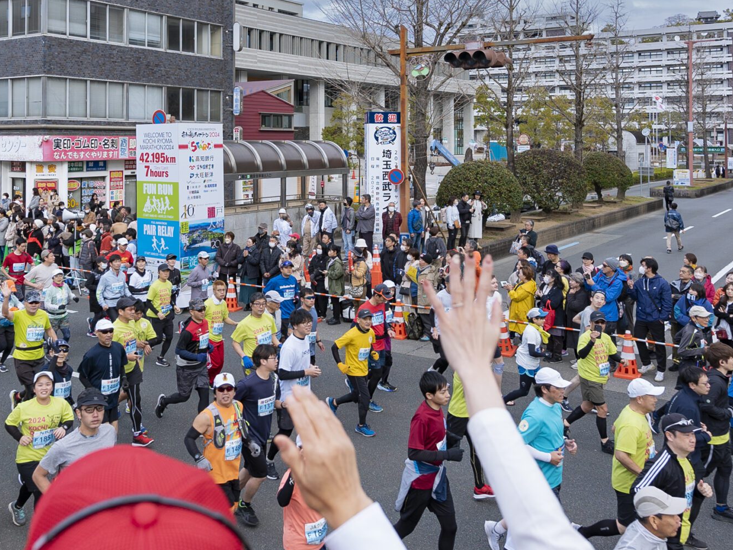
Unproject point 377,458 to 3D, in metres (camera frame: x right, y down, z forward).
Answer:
(0.11, 2.24, 9.70)

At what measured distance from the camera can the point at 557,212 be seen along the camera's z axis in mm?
35506

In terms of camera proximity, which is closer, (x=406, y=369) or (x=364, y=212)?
(x=406, y=369)

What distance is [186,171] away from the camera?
63.3 ft

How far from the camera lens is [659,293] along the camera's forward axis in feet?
46.2

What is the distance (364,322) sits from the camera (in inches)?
427

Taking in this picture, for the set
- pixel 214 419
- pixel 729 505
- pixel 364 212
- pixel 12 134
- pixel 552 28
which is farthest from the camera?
pixel 552 28

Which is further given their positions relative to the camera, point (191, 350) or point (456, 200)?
point (456, 200)

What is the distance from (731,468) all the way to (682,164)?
75.8m

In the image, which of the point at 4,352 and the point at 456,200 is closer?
the point at 4,352

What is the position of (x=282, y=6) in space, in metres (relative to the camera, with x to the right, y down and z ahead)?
(-7.24, -22.96, 65.35)

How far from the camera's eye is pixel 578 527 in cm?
763

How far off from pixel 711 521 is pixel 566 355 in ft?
21.6

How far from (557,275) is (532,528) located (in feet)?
45.5

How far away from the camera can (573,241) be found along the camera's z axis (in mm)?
30513

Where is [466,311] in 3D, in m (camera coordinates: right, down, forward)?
(0.22, 0.08, 1.83)

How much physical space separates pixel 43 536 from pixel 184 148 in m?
19.0

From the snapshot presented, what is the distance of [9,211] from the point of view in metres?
22.1

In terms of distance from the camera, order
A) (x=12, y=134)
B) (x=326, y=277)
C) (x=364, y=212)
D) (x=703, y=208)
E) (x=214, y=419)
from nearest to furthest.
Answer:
(x=214, y=419)
(x=326, y=277)
(x=364, y=212)
(x=12, y=134)
(x=703, y=208)

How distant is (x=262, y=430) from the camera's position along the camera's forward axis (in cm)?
834

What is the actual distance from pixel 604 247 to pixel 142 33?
855 inches

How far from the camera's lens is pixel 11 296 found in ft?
39.1

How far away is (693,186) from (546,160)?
23.8m
